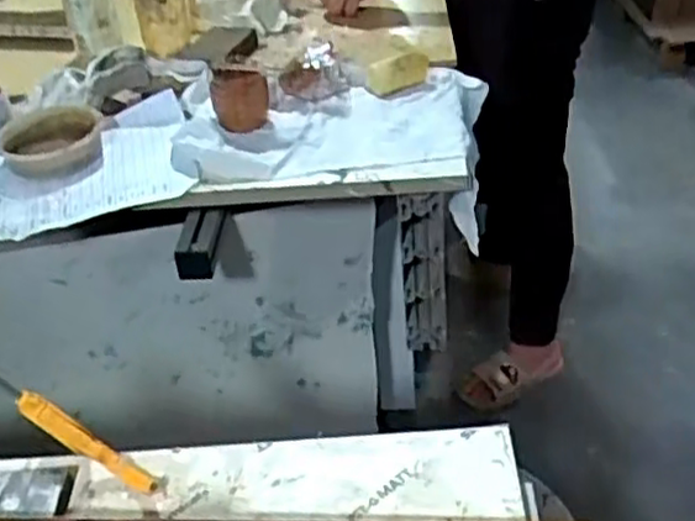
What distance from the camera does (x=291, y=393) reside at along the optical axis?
1.355 m

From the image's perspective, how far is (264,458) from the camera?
579mm

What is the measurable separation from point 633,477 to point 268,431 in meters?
0.677

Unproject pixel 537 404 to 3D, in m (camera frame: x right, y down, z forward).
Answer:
(0.370, 0.280, 1.618)

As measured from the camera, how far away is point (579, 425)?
5.249ft

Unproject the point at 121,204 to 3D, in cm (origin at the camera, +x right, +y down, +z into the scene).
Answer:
(-24.4, -6.1, 89.0)

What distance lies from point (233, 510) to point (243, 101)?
0.538m

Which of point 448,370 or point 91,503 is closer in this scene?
point 91,503

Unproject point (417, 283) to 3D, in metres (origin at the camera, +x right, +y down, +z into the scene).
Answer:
(0.083, 0.027, 0.972)

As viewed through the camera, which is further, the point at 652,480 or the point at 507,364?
the point at 507,364

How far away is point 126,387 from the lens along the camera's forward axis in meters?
1.255

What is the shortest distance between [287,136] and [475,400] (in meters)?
0.778

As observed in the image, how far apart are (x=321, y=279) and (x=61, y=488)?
66.0 centimetres

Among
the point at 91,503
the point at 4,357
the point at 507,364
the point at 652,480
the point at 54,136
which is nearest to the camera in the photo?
the point at 91,503

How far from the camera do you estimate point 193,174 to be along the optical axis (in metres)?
0.912

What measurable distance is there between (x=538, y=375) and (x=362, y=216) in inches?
30.00

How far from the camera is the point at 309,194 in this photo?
894mm

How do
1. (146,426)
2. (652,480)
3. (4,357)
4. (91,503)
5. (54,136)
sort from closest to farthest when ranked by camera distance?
(91,503) → (54,136) → (4,357) → (146,426) → (652,480)

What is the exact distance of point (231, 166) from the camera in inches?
35.06

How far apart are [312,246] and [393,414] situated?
21.88 inches

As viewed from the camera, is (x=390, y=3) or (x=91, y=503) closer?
(x=91, y=503)

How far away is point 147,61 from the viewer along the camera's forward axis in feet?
3.550

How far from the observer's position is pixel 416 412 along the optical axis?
61.59 inches
